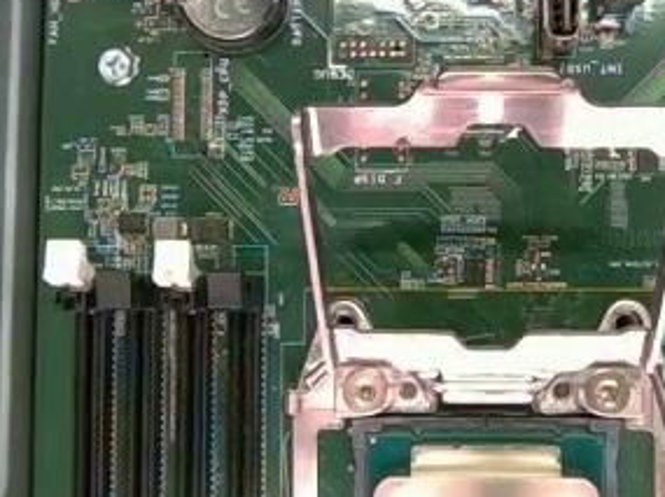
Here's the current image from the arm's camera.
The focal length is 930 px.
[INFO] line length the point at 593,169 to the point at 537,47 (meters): 0.027
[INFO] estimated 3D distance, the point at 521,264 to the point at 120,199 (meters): 0.082
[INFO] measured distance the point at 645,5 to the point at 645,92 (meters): 0.018
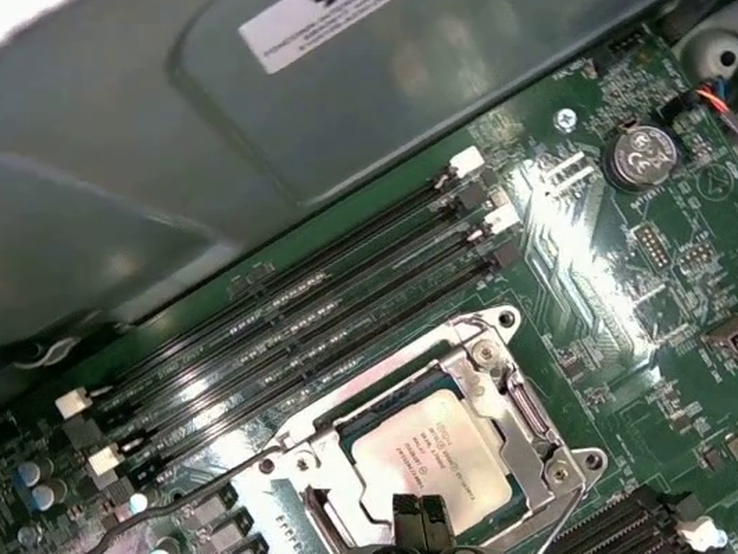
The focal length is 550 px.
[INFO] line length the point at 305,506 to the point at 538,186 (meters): 0.130
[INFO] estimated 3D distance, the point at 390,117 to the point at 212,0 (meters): 0.083
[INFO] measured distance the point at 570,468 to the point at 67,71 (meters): 0.171
